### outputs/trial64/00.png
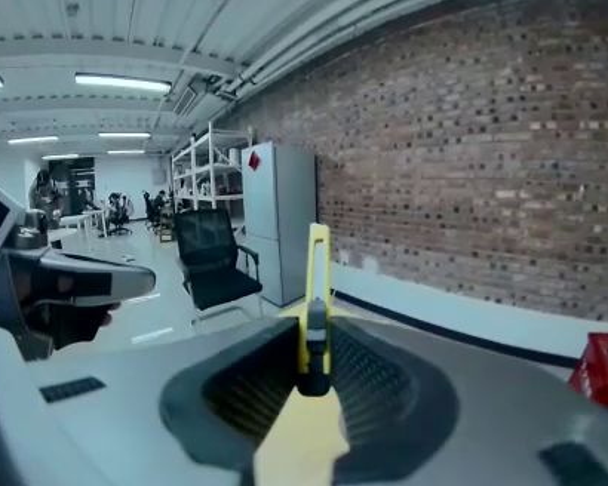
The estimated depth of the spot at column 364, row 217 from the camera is 1.86 meters.
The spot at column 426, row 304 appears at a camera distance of 1.61 meters.
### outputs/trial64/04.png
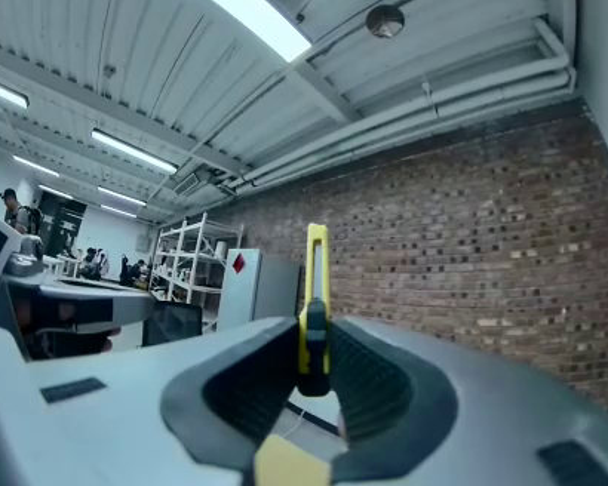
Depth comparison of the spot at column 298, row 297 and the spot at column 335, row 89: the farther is the spot at column 298, row 297.
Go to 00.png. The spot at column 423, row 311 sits 1.64 meters from the camera.
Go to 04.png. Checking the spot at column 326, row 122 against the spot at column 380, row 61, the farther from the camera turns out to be the spot at column 326, row 122.
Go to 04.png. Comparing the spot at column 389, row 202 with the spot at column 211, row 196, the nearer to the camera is the spot at column 389, row 202.
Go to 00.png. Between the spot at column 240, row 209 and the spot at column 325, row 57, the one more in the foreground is the spot at column 325, row 57.
